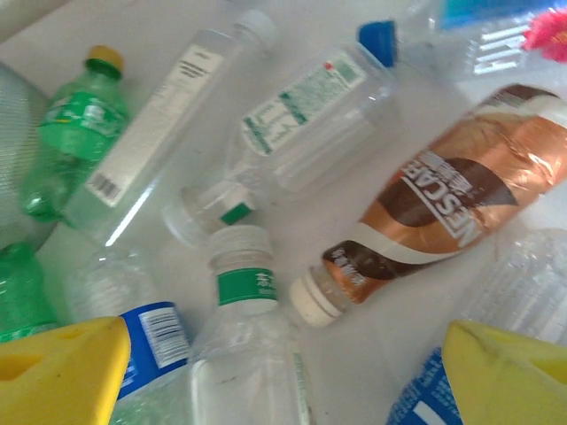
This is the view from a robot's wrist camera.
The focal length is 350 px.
**Question:** If the brown wrapper switched sides relative to the gripper, would it end up on the camera's right?
**Answer:** no

**Question:** Is there more horizontal room between the brown wrapper and the left edge of the photo than between it and the right edge?
**Answer:** yes

**Question:** If depth keying removed only the more distant of the yellow-capped green bottle at (85, 119) and the brown wrapper, would the brown wrapper disappear from the picture?
**Answer:** no

**Question:** To touch the yellow-capped green bottle at (85, 119), would the camera have to travel farther than the brown wrapper is from it?
**Answer:** yes

**Question:** Would a leftward sideways sweep of the gripper, in the camera's view, be the direction that could clip the yellow-capped green bottle at (85, 119)?
**Answer:** yes

